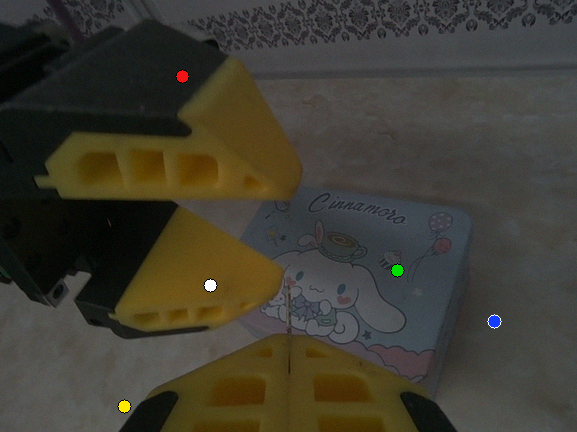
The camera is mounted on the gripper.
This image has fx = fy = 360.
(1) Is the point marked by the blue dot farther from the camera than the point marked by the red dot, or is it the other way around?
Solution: The point marked by the blue dot is deeper.
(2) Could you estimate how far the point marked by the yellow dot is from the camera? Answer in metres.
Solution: Roughly 0.337 m.
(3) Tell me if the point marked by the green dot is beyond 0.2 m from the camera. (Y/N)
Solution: Y.
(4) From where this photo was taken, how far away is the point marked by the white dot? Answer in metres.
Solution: Roughly 0.137 m.
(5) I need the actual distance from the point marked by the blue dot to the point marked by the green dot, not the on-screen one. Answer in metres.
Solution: Roughly 0.096 m in a straight line.
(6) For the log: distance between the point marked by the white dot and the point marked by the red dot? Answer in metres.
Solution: They're about 0.079 m apart.
